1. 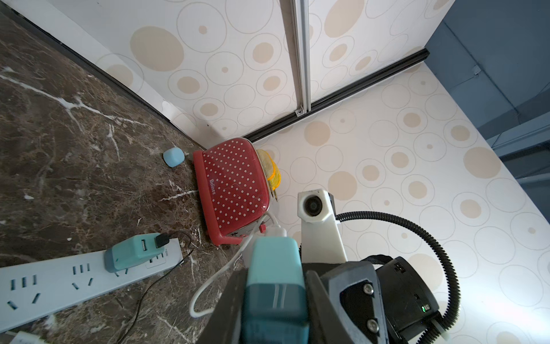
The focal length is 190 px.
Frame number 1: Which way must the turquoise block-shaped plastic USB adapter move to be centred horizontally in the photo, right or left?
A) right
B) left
A
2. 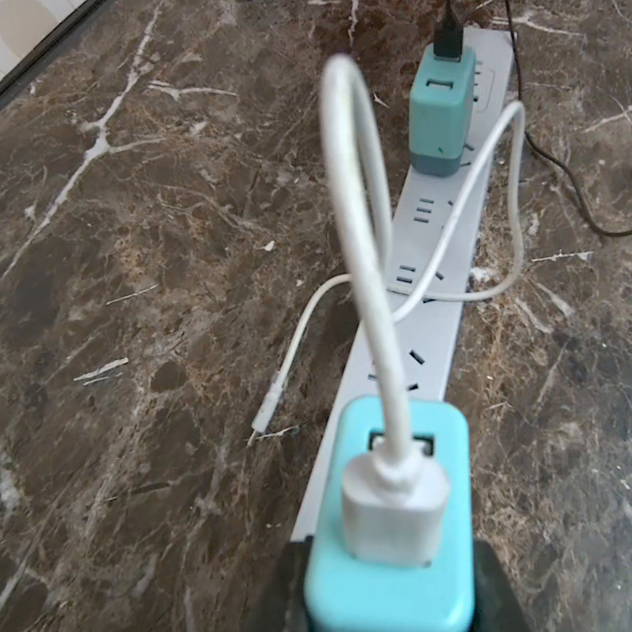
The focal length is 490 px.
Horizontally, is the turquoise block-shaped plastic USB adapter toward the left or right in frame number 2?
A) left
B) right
B
